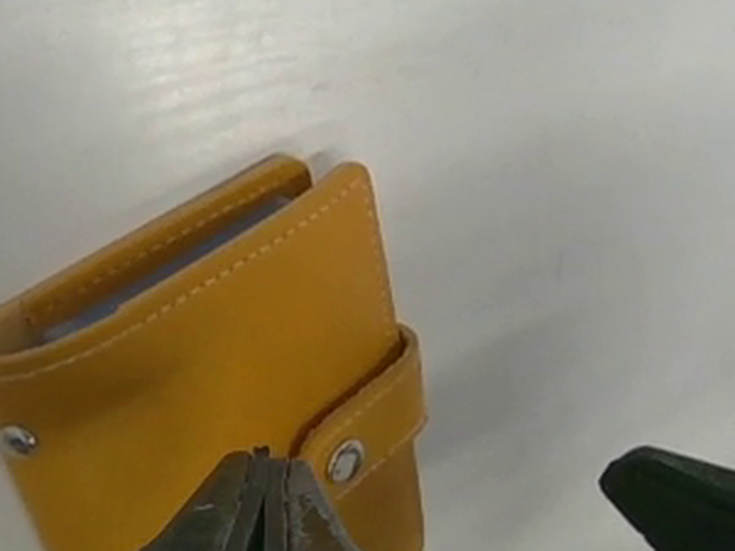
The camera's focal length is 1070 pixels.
[INFO] depth of the spot at (3, 189): 0.161 m.
[INFO] Distance (the spot at (278, 6), the spot at (493, 113)): 0.067 m.
[INFO] range the spot at (721, 8) to the spot at (608, 206): 0.060 m.
[INFO] direct distance the spot at (155, 483)–the spot at (3, 189): 0.055 m.
